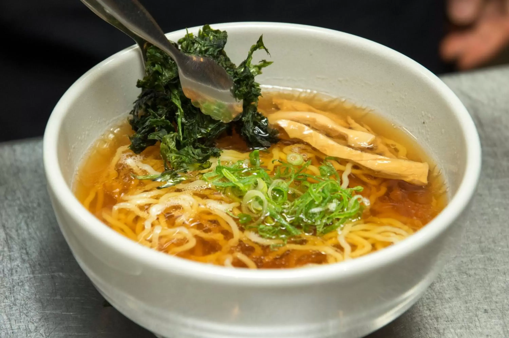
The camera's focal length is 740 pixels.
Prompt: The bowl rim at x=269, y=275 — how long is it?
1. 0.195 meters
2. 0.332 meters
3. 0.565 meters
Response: 1

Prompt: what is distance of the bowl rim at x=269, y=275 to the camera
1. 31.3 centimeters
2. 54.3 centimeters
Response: 1

